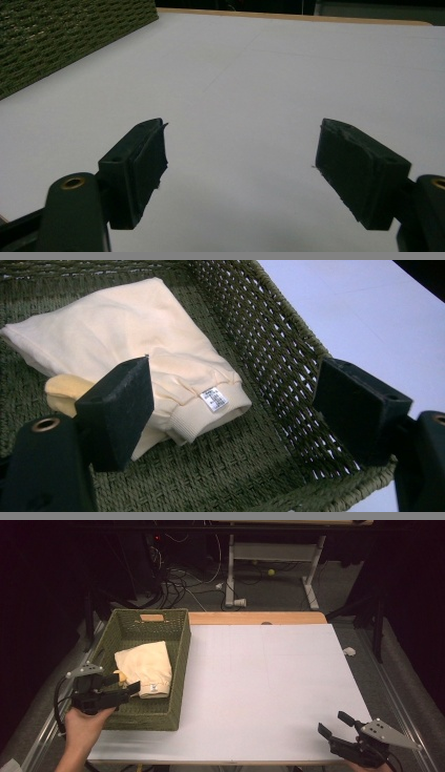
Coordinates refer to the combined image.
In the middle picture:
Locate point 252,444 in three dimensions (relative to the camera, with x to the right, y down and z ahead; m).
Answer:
(0.031, 0.062, 0.242)

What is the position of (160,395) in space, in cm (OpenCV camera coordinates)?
(-5.2, 0.7, 18.9)

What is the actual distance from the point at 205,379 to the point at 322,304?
0.32 m

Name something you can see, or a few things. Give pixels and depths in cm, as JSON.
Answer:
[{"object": "green woven basket", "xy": [273, 358], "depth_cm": 23.2}, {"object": "folded cream garment", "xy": [130, 349], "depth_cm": 21.8}]

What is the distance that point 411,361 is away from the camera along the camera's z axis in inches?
15.11

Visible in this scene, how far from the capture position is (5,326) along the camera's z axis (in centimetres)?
20.0

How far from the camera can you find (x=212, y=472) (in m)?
0.22

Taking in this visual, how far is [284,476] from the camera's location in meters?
0.23

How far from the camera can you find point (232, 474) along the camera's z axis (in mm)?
222

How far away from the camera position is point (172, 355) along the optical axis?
0.754 ft

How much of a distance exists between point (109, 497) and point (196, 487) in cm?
7.4

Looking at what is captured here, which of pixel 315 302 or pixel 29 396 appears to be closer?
pixel 29 396

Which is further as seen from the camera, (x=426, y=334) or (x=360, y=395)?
(x=426, y=334)

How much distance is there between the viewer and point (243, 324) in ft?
0.87

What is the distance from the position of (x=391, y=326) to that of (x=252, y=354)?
1.099ft

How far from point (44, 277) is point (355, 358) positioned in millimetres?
462

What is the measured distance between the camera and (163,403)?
7.24 inches

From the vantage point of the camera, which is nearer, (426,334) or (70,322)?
(70,322)
